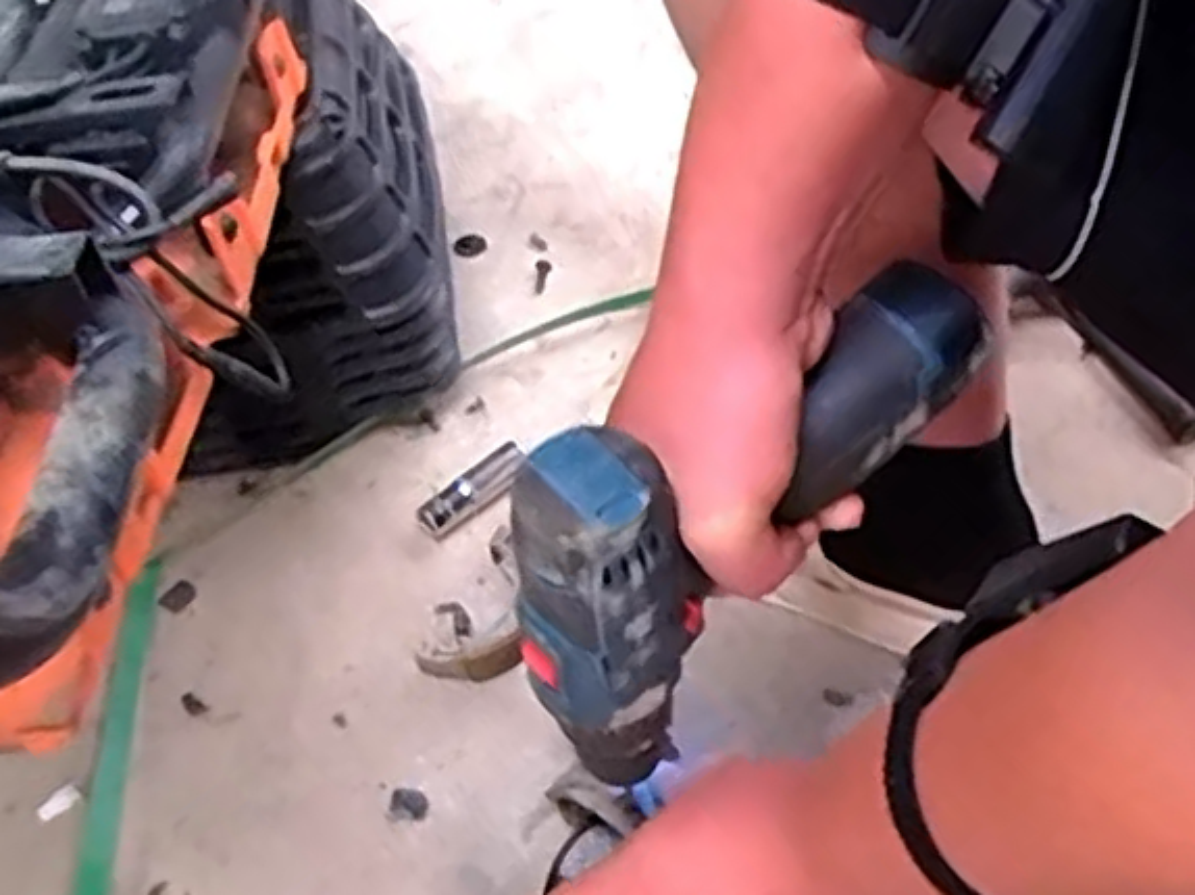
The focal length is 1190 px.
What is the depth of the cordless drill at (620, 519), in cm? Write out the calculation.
Endpoints: (939, 271), (566, 738)
Real span ≈ 21.2 cm
Apparent span = sqrt((939 - 566)^2 + (738 - 271)^2) = 598 px
Depth = focal length * real span / apparent span = 1190 * 21.2 / 598 = 42.2 cm
